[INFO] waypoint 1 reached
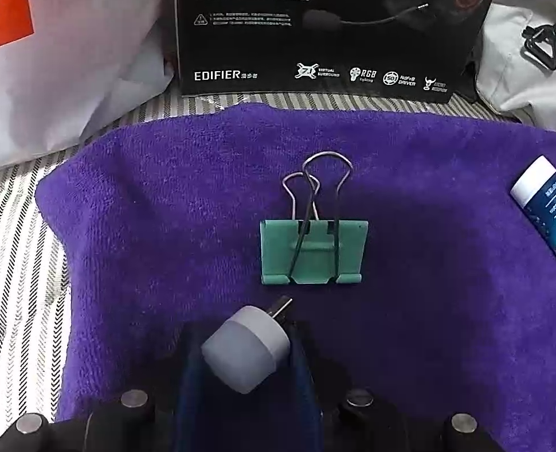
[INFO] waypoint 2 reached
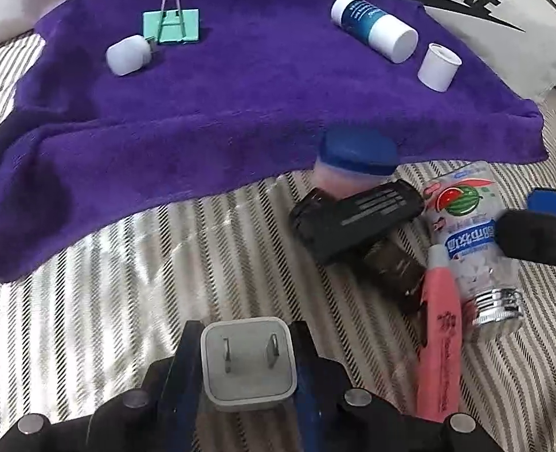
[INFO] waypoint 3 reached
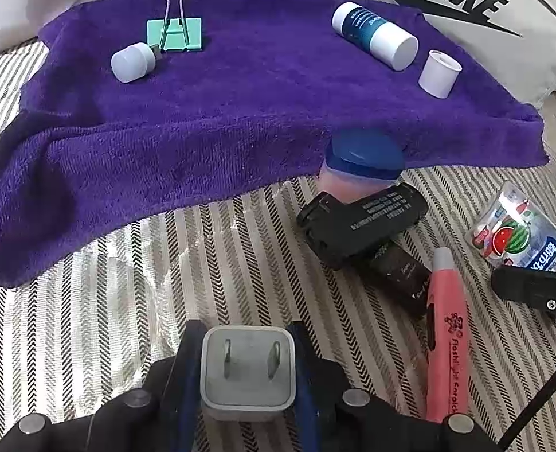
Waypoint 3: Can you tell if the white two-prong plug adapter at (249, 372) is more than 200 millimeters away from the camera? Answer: No.
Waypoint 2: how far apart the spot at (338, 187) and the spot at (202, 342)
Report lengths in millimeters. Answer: roughly 91 millimeters
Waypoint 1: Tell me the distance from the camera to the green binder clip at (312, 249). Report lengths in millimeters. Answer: 134 millimeters or so.
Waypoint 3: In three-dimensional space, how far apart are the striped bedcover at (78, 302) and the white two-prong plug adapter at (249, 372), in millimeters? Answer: roughly 77 millimeters
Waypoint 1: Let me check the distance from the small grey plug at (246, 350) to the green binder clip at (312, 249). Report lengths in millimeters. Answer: Approximately 48 millimeters.
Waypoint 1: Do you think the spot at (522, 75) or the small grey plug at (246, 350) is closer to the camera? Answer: It's the small grey plug at (246, 350).
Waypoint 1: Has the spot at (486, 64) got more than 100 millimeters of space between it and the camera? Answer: Yes.
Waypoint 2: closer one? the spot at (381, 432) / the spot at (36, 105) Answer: The spot at (381, 432) is in front.
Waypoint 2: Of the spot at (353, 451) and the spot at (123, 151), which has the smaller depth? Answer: The spot at (353, 451) is the nearer one.
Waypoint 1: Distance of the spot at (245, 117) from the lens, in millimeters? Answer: 149 millimeters or so.
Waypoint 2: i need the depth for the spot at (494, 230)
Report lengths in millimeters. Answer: Depth: 123 millimeters.
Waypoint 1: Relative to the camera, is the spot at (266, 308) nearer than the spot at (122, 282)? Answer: No.
